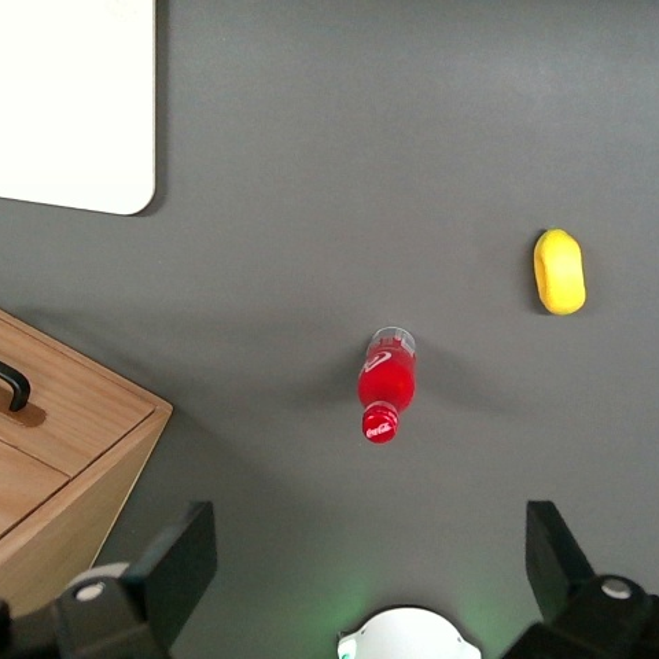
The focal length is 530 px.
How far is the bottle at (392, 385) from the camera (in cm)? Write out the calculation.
Physical size ≈ 5.1 cm
Endpoints: (359, 385), (415, 385)
Size in pixels = 415 - 359 = 56 px
Distance = focal length * physical size / size in pixels = 530 * 5.1 / 56 = 48.3 cm
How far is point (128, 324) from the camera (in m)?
0.58
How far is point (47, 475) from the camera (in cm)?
43.7
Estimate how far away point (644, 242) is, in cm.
54.0
